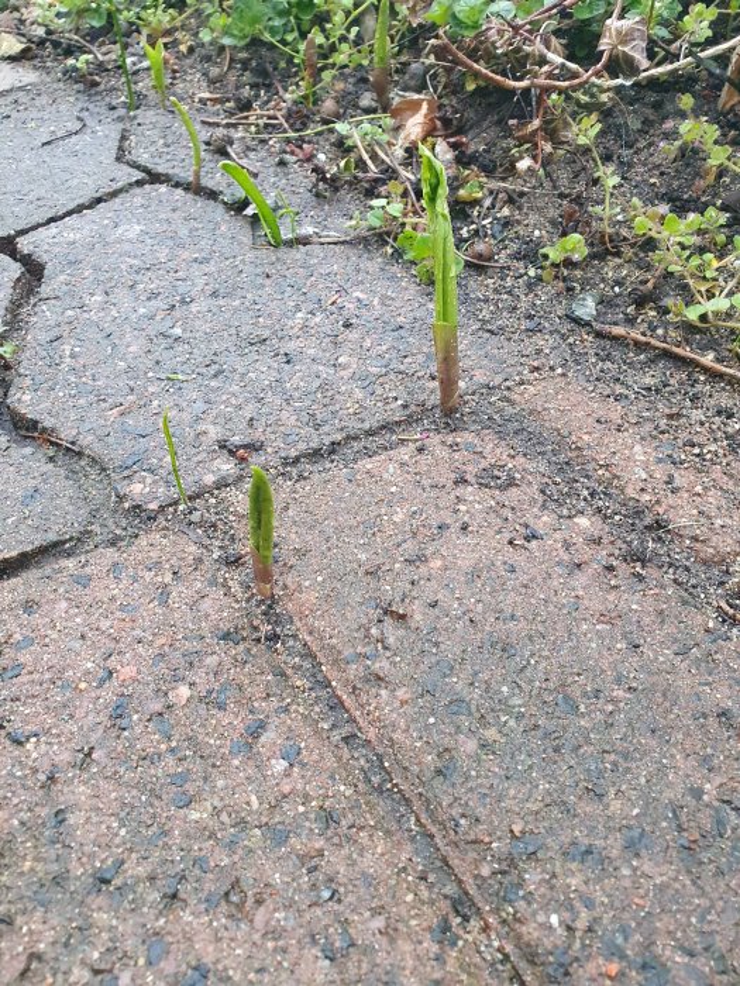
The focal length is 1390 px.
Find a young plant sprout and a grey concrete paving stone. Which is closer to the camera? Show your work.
Young plant sprout: at (441, 279), depth ≈ 59.3 cm
Grey concrete paving stone: at (216, 342), depth ≈ 67.8 cm
Compare the depths: 59.3 < 67.8
Answer: young plant sprout
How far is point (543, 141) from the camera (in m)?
0.75
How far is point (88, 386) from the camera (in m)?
0.66
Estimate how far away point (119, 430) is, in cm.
63.3
